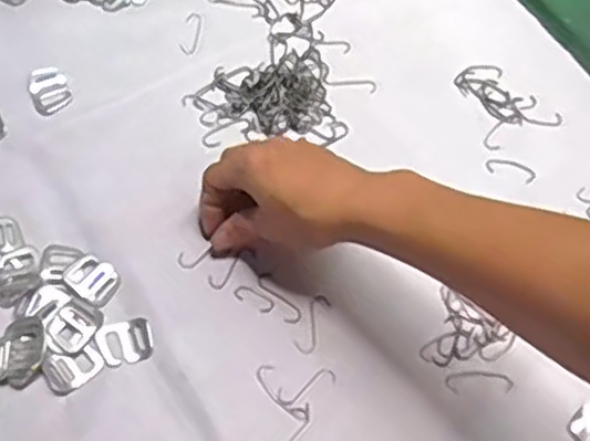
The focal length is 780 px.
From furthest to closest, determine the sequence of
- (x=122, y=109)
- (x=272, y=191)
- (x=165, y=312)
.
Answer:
(x=122, y=109) → (x=165, y=312) → (x=272, y=191)

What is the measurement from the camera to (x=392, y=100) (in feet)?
1.91

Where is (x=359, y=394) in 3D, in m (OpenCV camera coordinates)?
(0.039, 0.106, 0.482)

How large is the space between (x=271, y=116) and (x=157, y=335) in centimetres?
17.9

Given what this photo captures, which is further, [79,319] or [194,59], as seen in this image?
[194,59]

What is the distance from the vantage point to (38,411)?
1.474 feet

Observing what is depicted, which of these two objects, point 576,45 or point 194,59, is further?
point 576,45

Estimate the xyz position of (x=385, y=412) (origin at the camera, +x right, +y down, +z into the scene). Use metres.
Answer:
(0.055, 0.117, 0.480)

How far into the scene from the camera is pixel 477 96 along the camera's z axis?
0.59m

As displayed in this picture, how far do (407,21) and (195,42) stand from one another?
16.7 cm

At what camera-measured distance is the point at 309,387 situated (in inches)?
18.83

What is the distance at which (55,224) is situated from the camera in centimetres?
50.7

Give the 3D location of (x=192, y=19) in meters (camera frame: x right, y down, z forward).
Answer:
(-0.079, -0.154, 0.592)

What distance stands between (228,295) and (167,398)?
7.5cm

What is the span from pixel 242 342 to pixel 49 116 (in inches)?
8.40

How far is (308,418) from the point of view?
0.47 meters

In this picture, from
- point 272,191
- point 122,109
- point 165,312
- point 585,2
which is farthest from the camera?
point 585,2

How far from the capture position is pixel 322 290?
50.4 centimetres

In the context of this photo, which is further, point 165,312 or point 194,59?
point 194,59

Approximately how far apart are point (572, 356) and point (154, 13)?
15.54 inches

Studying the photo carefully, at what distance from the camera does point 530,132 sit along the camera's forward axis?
1.900 ft

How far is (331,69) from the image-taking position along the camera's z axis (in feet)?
1.93

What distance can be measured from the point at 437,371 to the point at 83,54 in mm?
334
